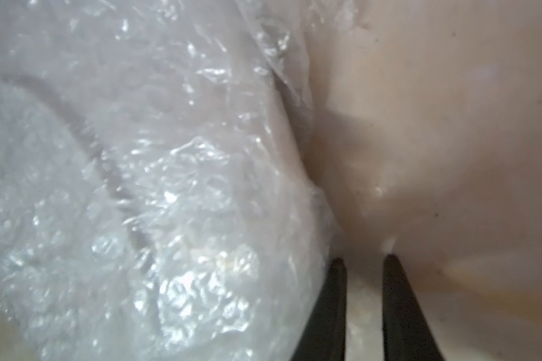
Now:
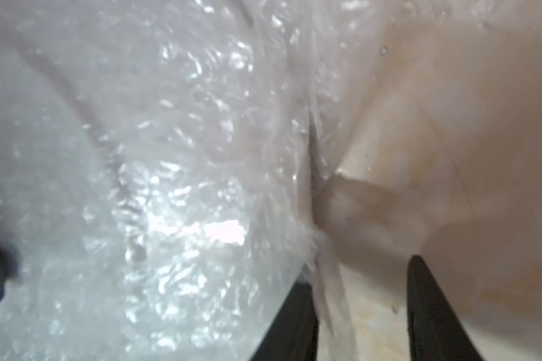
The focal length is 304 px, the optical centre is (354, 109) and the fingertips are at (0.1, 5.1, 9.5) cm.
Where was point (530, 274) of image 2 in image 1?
[421, 275]
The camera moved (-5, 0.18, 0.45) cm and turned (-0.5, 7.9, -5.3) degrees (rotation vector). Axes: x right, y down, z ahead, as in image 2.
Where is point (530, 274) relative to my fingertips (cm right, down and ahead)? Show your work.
In image 1: (421, 275)
Lens distortion: small
Corrected for the turn = (421, 275) rotated by (0.5, -7.9, 5.3) degrees = (363, 272)
Shift in x = 363 - 530 = -167 px
Pixels from centre = 363 - 354 = 9 px
Depth = (focal length * move right - pixels from centre * move ahead) / shift = (304 * (-5) - 9 * 0.45) / (-167) = (-1520 - 4.05) / (-167) = -1524.05 / (-167) = 9.1 cm
Right of the camera ~ 5.3 cm
Down from the camera ~ 4.6 cm
From the fingertips = (right, down, depth) - fingertips = (5.3, 4.6, 9.1) - (0.1, 5.1, 9.5) = (5.2, -0.5, -0.4) cm
Would closing now pinch that exact spot? no
